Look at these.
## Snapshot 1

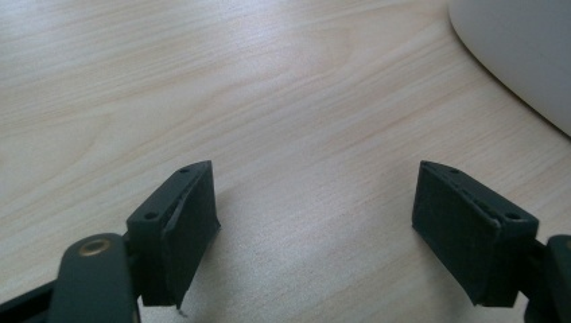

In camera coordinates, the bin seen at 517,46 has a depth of 14.6 cm.
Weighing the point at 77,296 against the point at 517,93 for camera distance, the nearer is the point at 77,296.
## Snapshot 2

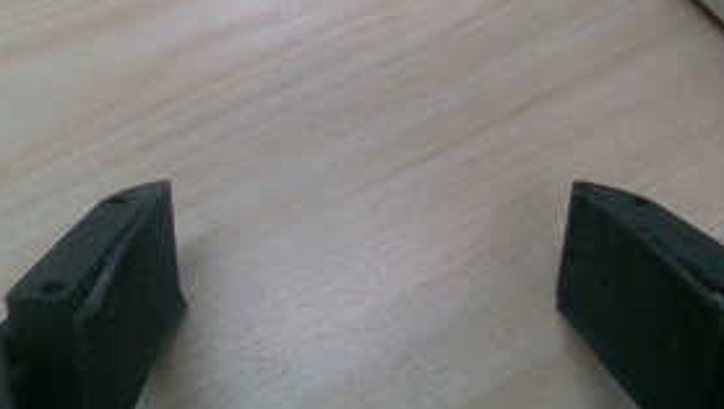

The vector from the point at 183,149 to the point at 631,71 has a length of 12.5 cm.
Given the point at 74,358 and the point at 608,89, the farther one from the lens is the point at 608,89.
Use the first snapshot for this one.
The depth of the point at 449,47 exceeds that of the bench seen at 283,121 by 2.8 cm.
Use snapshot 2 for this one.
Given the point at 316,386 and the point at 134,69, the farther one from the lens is the point at 134,69.
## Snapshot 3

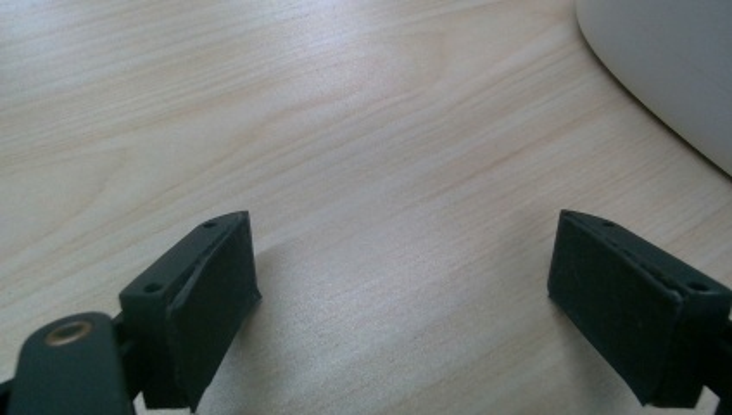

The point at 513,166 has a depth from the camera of 14.5 cm.
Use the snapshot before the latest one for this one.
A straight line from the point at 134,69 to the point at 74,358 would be 10.6 cm long.
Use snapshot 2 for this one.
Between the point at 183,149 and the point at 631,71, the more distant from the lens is the point at 631,71.
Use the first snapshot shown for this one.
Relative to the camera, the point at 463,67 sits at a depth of 17.0 cm.
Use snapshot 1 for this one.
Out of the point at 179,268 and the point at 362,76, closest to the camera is the point at 179,268.
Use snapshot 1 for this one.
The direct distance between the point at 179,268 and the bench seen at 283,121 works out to 9.5 cm.
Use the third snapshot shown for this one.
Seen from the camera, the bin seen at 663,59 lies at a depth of 14.2 cm.
